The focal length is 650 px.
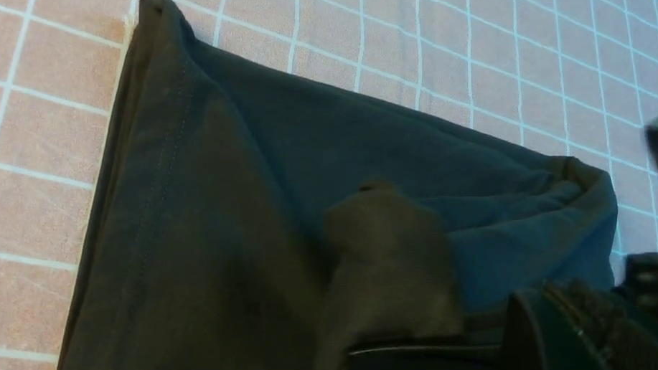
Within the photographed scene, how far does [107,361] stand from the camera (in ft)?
0.939

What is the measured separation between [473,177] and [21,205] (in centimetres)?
27.5

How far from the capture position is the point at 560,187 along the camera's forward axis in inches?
18.40

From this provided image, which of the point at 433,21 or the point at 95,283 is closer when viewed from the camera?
the point at 95,283

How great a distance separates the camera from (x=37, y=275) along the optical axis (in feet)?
0.941

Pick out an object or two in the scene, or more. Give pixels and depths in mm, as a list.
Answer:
- shirt [210,233]: 330 mm

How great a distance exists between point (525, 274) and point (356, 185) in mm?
129

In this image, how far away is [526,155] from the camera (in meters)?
0.466

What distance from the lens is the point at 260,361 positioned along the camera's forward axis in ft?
1.056

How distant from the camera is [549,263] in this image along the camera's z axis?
1.407ft

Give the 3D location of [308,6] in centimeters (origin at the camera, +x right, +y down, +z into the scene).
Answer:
(-1.3, -11.4, 41.2)

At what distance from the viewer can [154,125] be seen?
0.322 meters

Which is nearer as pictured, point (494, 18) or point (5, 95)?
point (5, 95)

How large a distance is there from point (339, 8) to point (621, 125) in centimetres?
27.4

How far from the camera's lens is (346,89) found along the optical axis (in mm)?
403

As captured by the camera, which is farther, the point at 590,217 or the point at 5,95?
the point at 590,217

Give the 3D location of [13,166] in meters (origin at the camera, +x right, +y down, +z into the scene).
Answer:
(-0.144, -0.008, 0.294)

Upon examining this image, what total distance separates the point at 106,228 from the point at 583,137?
37.6cm
